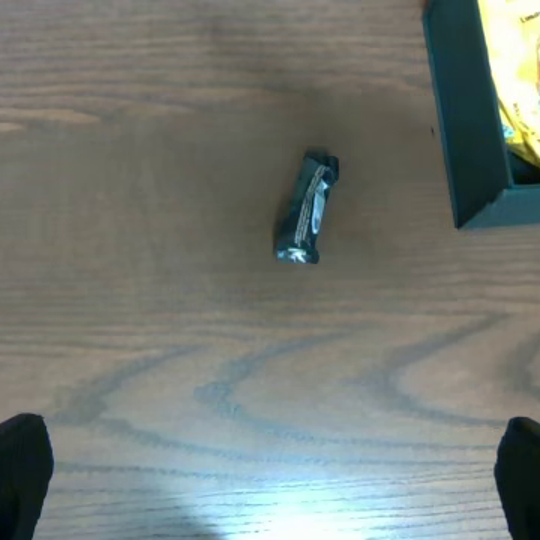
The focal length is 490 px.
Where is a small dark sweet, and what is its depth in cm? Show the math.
Position in the image: (297, 237)
Edge pixels: (294, 261), (320, 150)
Size in the image = sqrt((320 - 294)^2 + (261 - 150)^2) = 114 px
Actual size: about 8.4 cm
Depth = focal length * actual size / size in the image = 490 * 8.4 / 114 = 36.1 cm
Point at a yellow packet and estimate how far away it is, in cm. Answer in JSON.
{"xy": [530, 27], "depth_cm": 31.2}
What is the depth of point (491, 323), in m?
0.340
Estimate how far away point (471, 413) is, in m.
0.328
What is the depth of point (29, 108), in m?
0.381
